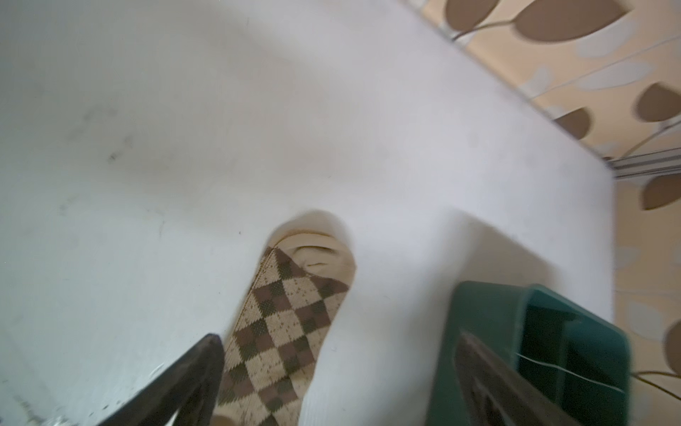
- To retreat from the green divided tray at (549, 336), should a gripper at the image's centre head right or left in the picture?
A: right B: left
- B
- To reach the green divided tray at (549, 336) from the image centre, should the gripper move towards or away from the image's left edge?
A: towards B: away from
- B
